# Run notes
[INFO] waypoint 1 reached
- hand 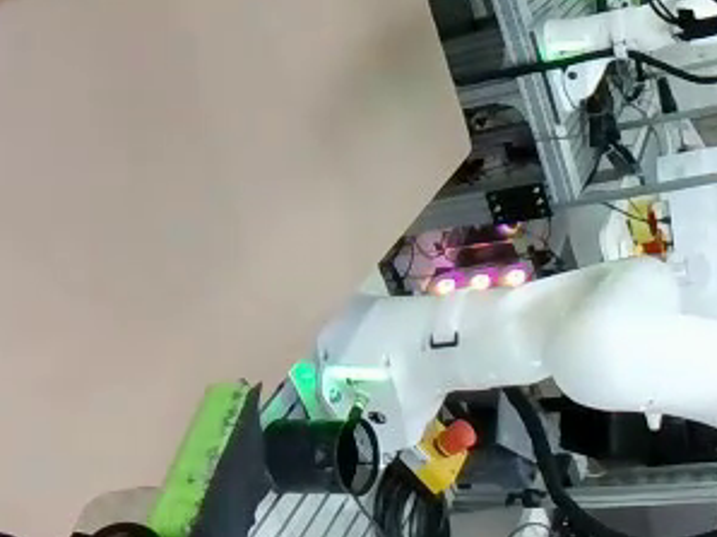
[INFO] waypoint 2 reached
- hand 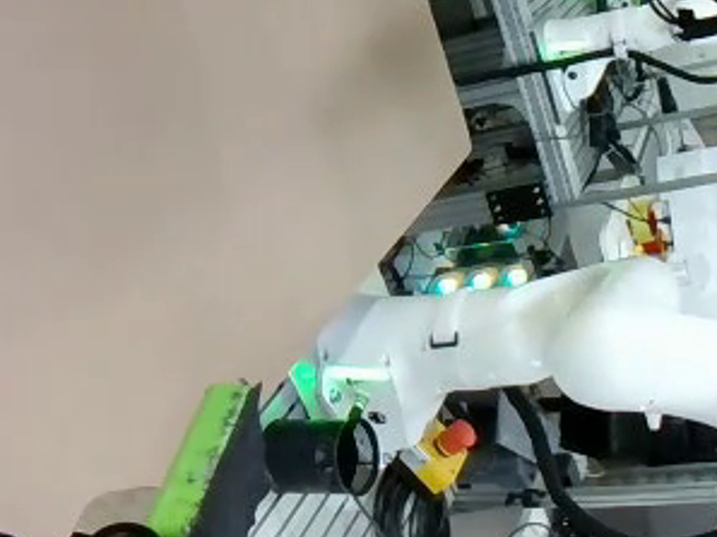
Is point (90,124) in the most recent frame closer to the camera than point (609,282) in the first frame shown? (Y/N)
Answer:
Y
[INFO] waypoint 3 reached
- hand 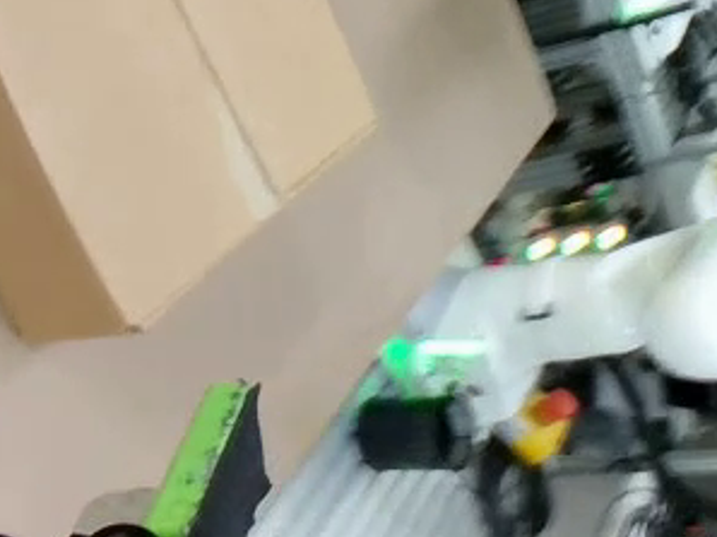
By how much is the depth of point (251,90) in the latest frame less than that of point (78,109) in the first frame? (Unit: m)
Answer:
0.076 meters
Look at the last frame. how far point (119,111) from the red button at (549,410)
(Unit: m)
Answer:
0.761 meters
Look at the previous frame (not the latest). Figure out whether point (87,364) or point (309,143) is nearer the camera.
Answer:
point (87,364)
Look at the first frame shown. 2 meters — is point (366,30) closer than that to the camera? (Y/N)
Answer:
Y
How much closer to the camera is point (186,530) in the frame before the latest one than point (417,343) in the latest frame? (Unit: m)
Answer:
0.844 meters
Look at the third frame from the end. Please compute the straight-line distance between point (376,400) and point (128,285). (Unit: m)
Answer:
0.444 meters
